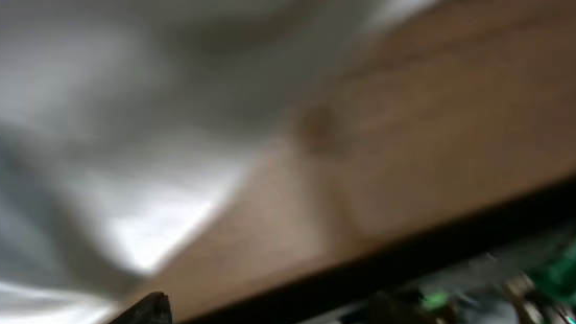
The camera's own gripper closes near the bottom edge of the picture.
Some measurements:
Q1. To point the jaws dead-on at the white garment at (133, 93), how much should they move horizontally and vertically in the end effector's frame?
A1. 2.9 centimetres to the left, 5.8 centimetres up.

